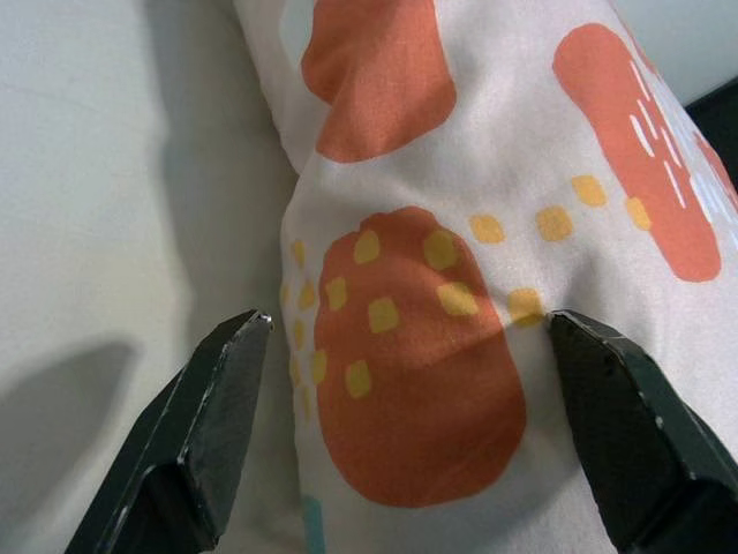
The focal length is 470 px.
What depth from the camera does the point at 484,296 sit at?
108mm

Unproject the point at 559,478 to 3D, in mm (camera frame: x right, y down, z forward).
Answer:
(39, 42, 96)

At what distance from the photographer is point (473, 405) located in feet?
0.330

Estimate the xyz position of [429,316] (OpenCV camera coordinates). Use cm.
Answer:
(1.3, 0.9, 10.6)

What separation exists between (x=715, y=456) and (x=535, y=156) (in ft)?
0.255

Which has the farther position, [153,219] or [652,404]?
[153,219]

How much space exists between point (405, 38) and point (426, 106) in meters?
0.021

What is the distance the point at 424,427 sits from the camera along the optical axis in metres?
0.101

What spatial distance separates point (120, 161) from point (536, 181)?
0.136m

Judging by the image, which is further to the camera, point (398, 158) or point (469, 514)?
point (398, 158)

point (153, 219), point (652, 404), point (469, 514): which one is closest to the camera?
point (652, 404)

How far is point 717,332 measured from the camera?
123mm

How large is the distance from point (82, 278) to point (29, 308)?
0.62 inches

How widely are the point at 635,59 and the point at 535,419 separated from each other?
0.434 feet

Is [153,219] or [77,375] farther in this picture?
[153,219]

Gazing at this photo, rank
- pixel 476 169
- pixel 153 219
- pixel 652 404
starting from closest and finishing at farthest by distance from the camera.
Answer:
pixel 652 404 < pixel 476 169 < pixel 153 219

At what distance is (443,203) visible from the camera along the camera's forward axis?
115 millimetres

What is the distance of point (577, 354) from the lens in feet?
0.316

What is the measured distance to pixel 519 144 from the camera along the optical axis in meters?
0.121

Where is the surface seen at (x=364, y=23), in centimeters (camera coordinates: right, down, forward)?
(-0.2, -7.2, 13.3)

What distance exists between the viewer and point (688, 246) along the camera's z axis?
12.9 cm

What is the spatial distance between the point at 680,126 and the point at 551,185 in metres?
0.089

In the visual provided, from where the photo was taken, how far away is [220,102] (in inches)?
7.69
